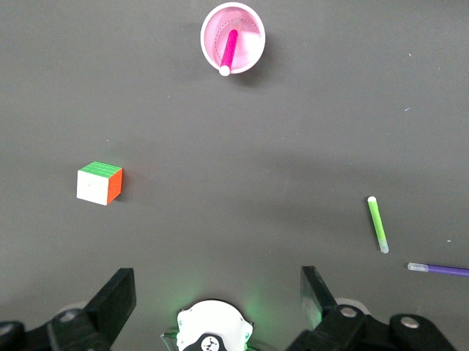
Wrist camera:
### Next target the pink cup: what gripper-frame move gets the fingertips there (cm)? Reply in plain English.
That's 0.0 cm right, 27.9 cm up and 27.9 cm forward.

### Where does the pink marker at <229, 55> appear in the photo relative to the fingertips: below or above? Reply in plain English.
In the photo, the pink marker at <229, 55> is above the fingertips.

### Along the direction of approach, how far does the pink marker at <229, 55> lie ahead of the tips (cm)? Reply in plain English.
Around 24.4 cm to go.

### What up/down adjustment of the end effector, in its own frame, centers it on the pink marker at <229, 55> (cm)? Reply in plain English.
21.2 cm up in the wrist view.

